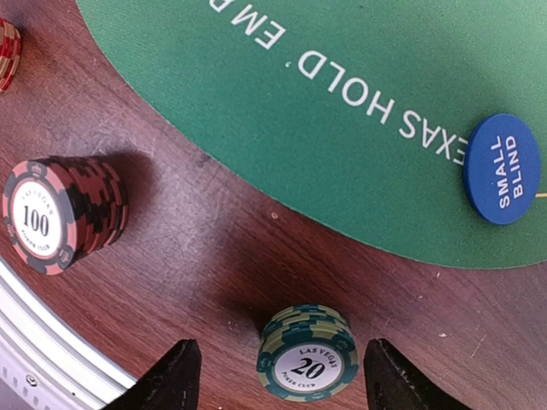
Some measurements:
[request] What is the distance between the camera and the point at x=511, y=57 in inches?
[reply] Close to 3.6 in.
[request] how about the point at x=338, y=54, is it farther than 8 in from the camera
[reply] no
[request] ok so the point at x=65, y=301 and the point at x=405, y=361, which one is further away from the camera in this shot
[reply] Probably the point at x=65, y=301.
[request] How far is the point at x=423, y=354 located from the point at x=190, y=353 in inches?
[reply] 4.4 in or so.
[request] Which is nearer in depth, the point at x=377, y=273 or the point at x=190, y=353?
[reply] It's the point at x=190, y=353.
